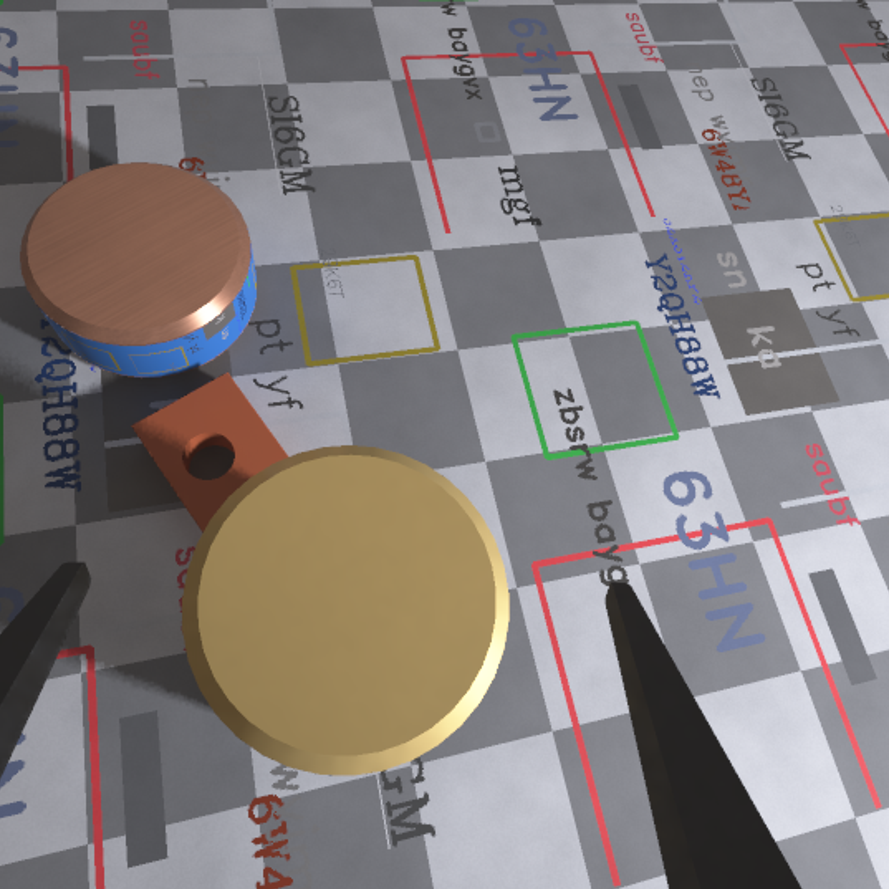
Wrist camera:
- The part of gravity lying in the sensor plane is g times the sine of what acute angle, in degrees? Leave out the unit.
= 23
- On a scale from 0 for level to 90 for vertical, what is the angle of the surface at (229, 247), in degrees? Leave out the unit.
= 0
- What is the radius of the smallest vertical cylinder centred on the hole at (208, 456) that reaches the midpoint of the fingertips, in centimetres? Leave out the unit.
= 8
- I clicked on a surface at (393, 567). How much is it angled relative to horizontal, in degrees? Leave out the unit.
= 0
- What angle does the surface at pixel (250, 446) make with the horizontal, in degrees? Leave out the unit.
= 0
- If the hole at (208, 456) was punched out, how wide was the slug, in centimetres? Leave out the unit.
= 2
